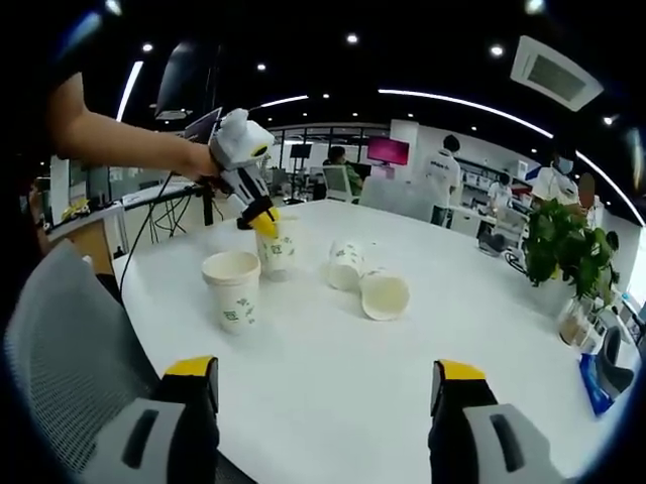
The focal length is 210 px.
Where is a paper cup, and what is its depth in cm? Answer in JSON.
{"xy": [385, 291], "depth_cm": 30.0}
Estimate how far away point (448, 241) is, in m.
0.735
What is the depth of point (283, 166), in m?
4.801
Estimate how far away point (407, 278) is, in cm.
42.4
